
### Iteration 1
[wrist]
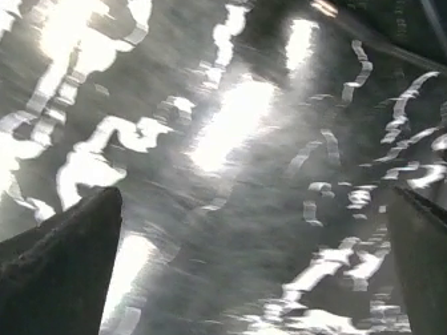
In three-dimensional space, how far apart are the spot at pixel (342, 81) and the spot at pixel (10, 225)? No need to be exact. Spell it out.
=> Twenty centimetres.
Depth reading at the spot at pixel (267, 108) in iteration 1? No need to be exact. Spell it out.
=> Twenty-two centimetres.
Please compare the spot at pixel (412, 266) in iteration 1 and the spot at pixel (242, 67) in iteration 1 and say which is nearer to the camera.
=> The spot at pixel (412, 266) in iteration 1.

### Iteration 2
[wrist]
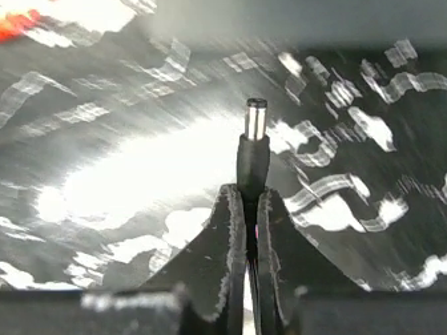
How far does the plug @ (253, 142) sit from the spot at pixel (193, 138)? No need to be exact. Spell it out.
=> Fourteen centimetres.

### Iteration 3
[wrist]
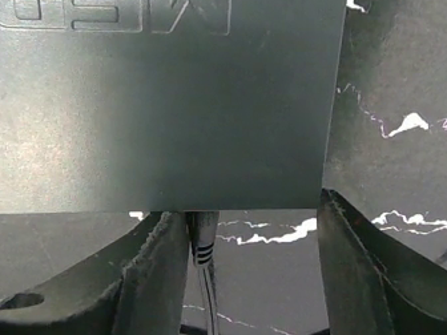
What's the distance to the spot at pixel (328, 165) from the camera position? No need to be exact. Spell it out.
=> Fifteen centimetres.
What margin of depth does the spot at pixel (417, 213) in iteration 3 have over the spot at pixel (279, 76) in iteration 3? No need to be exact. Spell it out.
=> Five centimetres.
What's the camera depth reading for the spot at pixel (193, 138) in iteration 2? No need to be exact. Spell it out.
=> Twenty-seven centimetres.

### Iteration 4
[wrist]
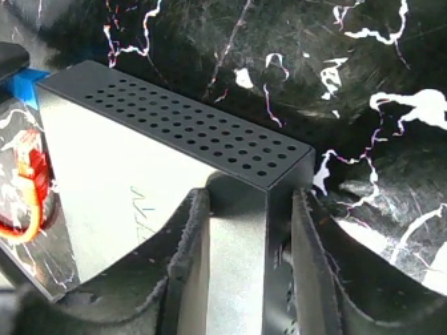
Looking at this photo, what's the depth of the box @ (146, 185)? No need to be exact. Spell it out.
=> Seventeen centimetres.
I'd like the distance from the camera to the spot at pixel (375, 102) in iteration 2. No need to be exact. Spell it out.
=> Twenty-six centimetres.

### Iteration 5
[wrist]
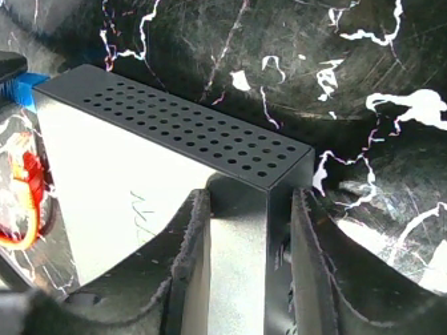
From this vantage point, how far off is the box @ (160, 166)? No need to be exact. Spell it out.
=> Sixteen centimetres.

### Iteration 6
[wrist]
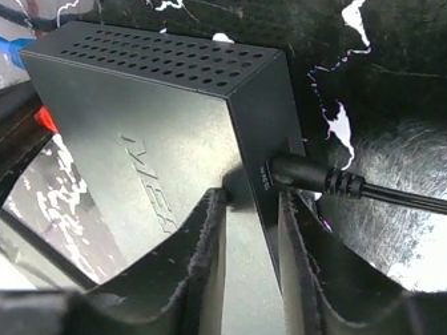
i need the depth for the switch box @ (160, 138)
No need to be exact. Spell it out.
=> Sixteen centimetres.
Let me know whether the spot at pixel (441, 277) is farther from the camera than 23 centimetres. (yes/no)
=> No.
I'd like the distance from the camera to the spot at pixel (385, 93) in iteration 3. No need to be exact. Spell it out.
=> Fourteen centimetres.
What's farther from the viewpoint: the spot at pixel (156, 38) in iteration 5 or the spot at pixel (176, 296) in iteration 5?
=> The spot at pixel (156, 38) in iteration 5.
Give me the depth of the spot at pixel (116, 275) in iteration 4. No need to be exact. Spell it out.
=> Nine centimetres.
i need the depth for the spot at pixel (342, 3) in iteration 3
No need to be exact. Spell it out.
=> Ten centimetres.
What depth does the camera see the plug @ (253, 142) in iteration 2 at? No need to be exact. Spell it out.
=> Fourteen centimetres.
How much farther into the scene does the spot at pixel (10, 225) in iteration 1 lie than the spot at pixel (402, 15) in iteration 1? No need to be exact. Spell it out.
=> Ten centimetres.
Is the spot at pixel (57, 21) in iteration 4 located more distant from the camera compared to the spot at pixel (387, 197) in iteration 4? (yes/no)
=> Yes.
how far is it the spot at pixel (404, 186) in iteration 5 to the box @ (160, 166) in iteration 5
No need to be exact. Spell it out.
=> Seven centimetres.
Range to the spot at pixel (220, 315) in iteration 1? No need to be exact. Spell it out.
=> Twenty-eight centimetres.
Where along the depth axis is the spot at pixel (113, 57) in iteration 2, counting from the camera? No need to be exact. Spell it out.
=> Twenty-seven centimetres.
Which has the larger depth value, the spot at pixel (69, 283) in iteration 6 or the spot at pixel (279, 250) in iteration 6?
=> The spot at pixel (69, 283) in iteration 6.
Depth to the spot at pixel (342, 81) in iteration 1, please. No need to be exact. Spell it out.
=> Twenty-one centimetres.
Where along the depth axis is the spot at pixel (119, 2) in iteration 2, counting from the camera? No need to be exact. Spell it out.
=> Twenty-seven centimetres.
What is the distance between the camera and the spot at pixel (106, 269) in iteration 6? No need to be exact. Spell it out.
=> Thirty-eight centimetres.
